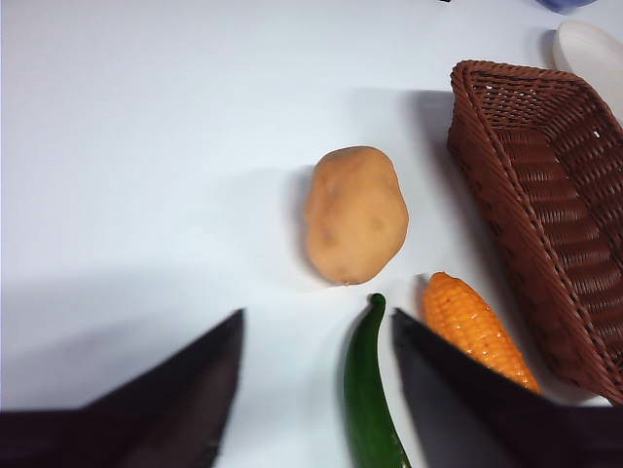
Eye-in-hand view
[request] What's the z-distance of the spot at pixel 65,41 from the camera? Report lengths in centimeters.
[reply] Around 31 centimeters.
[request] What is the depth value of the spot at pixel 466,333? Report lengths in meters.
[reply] Around 0.27 meters.
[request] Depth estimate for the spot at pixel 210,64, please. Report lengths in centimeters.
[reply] Around 35 centimeters.
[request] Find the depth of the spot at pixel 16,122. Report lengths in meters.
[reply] Around 0.27 meters.
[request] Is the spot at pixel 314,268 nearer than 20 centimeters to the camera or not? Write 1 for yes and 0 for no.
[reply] 0
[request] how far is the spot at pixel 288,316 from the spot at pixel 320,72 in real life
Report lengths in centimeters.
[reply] Around 23 centimeters.
